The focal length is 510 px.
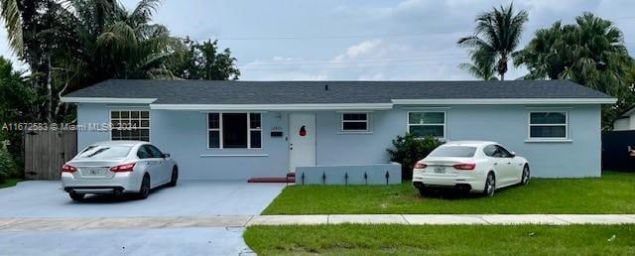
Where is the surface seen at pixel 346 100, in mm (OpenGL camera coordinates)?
(952, 887, -16531)

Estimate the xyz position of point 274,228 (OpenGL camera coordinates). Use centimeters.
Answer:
(-72, -167, -842)

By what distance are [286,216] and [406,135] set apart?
8128 millimetres

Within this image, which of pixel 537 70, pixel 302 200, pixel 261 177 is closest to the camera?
pixel 302 200

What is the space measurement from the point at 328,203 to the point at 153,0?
17.4 meters

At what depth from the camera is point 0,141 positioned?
1669cm

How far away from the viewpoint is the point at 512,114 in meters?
17.4

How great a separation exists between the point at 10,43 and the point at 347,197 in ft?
47.5

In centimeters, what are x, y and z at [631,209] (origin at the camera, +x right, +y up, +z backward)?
(643, -168, -1041)

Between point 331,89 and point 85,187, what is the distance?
30.7ft

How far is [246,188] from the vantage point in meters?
14.7

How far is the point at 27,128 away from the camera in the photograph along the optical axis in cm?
1722

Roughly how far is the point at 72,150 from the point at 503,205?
13903 millimetres

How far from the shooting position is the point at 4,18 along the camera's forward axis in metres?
18.9

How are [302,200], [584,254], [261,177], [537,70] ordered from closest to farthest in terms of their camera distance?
1. [584,254]
2. [302,200]
3. [261,177]
4. [537,70]

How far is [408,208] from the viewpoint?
413 inches

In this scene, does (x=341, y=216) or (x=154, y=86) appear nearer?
(x=341, y=216)

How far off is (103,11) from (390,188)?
1531 centimetres

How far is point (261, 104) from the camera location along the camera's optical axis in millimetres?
16266

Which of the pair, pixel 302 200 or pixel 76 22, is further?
pixel 76 22

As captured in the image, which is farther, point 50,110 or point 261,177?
point 50,110

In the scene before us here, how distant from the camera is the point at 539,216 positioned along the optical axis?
9602 millimetres

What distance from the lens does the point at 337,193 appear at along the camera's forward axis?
1273 cm
